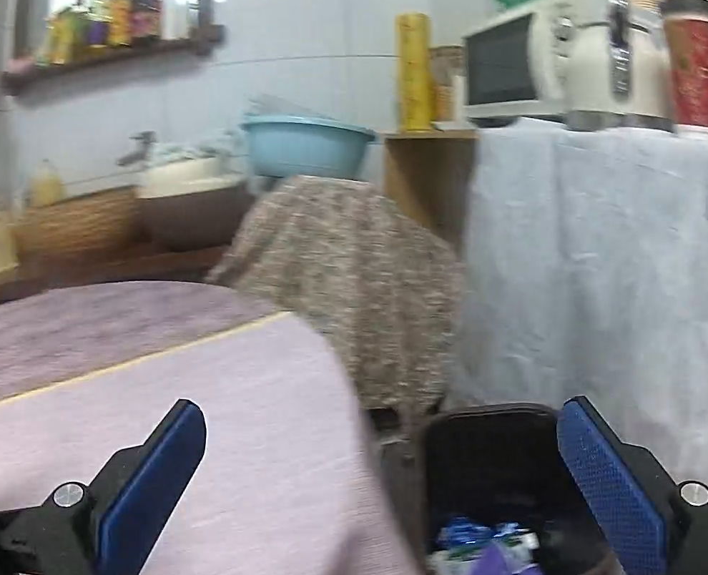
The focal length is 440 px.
(1) How far away does pixel (x=624, y=326) sit from the point where this was shot (millimeters)? Tell me briefly.
Solution: Relative to the camera, pixel (x=624, y=326) sits at a depth of 434 millimeters.
(2) How far away does pixel (x=222, y=566) sit from the point where this was shot (millimeters)? Tell me briefly.
Solution: Relative to the camera, pixel (x=222, y=566) sits at a depth of 197 millimeters.
(3) How far away does pixel (x=346, y=271) sit from the point where this was shot (millimeters)? Tell me briefly.
Solution: Relative to the camera, pixel (x=346, y=271) sits at a depth of 962 millimeters.
(4) How far away does pixel (x=74, y=222) sit from the point where this was shot (millimeters)? Tell me briefly.
Solution: Relative to the camera, pixel (x=74, y=222) sits at a depth of 840 millimeters.
